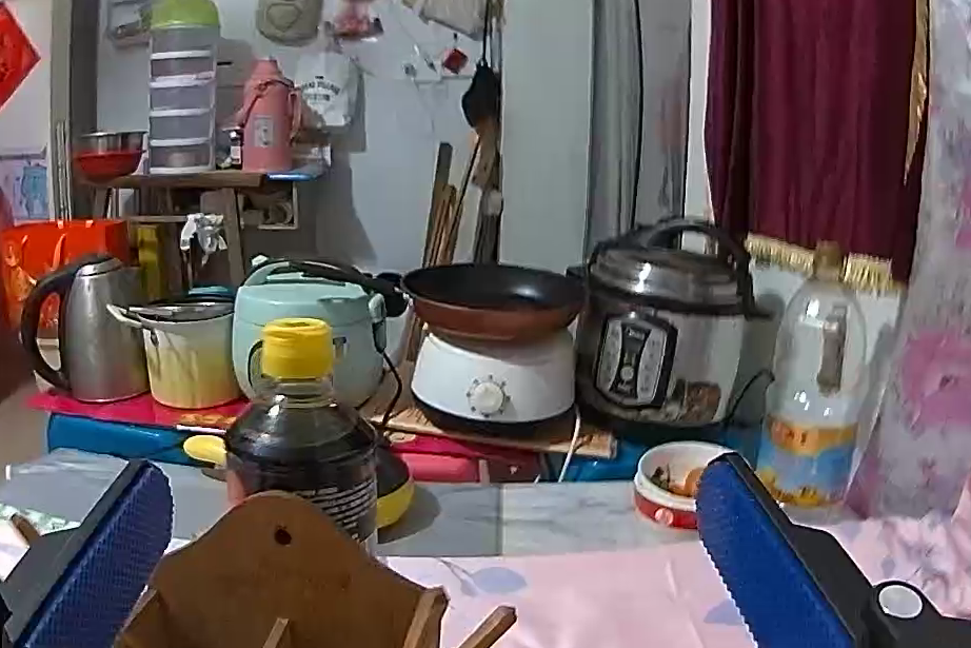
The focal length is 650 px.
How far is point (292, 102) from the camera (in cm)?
199.6
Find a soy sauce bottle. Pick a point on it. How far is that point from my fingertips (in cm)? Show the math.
Where the fingertips would meet: at (440, 458), depth: about 12.9 cm
Soy sauce bottle: at (296, 440), depth: about 28.2 cm
Ahead = object depth - fingertip depth = 28.2 - 12.9 = 15.3 cm
Right of the fingertips: about -6.4 cm
Down from the fingertips: about 3.6 cm
Total distance = sqrt(ahead^2 + right^2 + down^2) = sqrt(15.3^2 + (-6.4)^2 + 3.6^2) = 17.0 cm
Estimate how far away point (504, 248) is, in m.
2.237
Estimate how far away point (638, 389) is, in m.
0.806
